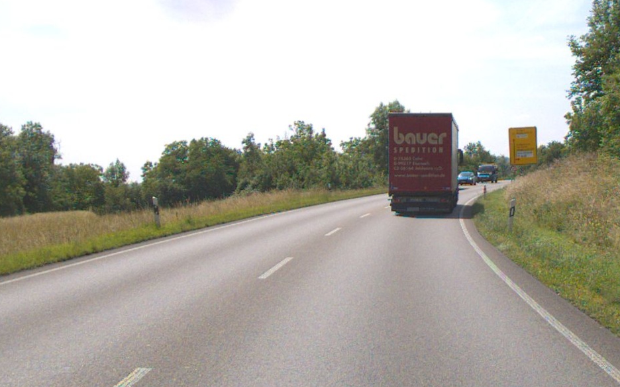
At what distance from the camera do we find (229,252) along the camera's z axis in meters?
22.2

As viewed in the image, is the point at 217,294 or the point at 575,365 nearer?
the point at 575,365

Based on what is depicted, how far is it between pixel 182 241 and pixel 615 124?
18546 millimetres

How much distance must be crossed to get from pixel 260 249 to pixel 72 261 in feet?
14.5

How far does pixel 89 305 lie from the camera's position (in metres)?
13.2

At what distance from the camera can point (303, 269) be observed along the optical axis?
1787 centimetres

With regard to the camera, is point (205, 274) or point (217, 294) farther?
point (205, 274)

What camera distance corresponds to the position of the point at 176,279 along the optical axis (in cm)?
1641

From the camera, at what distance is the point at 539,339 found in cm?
1028

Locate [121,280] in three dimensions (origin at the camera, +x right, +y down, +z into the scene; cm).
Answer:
(-281, 124, 1634)

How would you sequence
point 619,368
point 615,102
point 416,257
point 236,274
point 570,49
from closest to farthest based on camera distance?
point 619,368 → point 236,274 → point 416,257 → point 615,102 → point 570,49

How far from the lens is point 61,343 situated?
991 cm

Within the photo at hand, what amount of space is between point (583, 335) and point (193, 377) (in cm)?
425

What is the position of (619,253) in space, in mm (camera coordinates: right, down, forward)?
(6185, 1149, 21004)

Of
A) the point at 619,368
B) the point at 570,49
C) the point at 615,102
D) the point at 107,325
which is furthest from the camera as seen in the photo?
the point at 570,49

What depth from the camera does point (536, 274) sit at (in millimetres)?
17310

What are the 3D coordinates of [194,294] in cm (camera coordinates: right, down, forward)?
(-151, 126, 1427)

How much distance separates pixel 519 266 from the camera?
18.8 meters

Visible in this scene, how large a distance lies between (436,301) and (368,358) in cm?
429

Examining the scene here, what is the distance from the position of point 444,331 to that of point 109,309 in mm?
4077

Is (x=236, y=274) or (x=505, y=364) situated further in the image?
(x=236, y=274)

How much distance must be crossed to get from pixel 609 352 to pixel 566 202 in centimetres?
2265

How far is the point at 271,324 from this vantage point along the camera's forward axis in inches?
450
